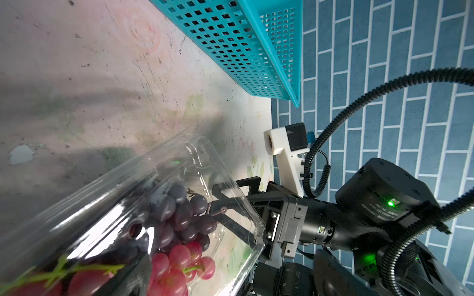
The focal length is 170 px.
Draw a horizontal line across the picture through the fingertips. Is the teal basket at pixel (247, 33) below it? No.
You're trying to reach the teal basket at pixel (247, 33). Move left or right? Right.
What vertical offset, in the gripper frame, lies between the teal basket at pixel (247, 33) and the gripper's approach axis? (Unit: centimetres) 11.9 centimetres up.
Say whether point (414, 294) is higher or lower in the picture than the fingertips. Lower.
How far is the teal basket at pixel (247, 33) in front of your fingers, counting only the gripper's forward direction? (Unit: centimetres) ~14.8 centimetres.
